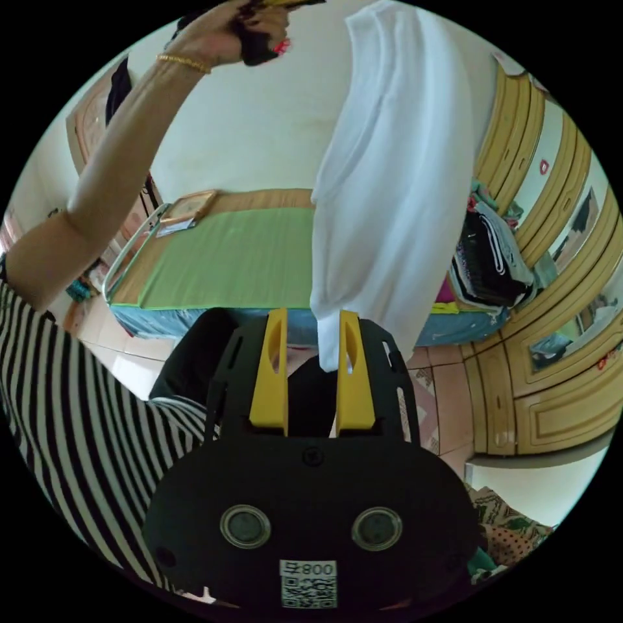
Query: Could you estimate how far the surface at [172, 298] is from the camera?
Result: 84.2 centimeters.
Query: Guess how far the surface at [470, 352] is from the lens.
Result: 134.6 centimeters.
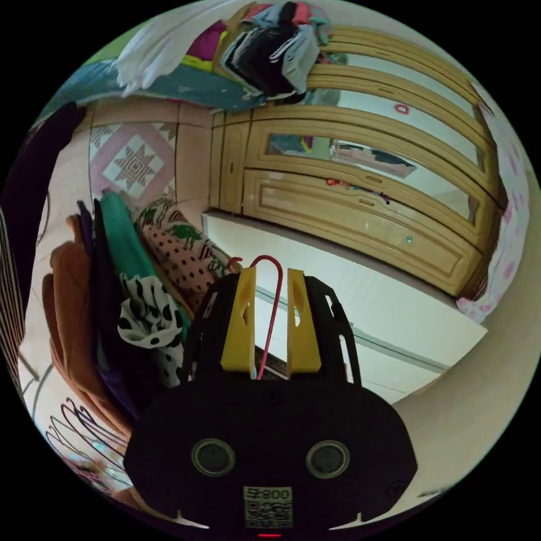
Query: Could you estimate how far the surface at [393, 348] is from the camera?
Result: 124.6 centimeters.
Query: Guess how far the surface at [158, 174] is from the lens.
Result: 100.9 centimeters.
